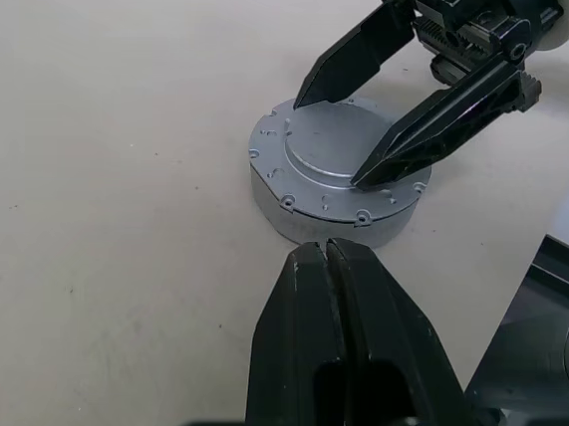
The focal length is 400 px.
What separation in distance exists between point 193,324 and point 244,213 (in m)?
0.056

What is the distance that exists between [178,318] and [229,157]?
87 mm

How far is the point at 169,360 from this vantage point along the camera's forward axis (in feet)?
0.460

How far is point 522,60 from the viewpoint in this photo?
0.143 metres

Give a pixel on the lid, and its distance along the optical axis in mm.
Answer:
[326, 147], 178 mm

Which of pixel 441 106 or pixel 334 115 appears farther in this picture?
pixel 334 115

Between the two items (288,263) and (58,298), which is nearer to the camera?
(288,263)

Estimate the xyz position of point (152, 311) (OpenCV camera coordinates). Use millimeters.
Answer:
(-51, 38, 151)

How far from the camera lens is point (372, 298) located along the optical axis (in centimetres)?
6.9

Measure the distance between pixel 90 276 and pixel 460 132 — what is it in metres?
0.156

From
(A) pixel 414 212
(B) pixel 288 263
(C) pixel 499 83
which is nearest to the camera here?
(B) pixel 288 263

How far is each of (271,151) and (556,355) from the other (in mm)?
328

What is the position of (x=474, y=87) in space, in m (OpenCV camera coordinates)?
(0.069, -0.046, 0.142)

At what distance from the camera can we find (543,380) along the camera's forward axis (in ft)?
1.154

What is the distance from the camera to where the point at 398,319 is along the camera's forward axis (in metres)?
0.065

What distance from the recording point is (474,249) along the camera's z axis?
17.8 cm

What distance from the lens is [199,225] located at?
0.176 m

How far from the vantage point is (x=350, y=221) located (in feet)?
0.522
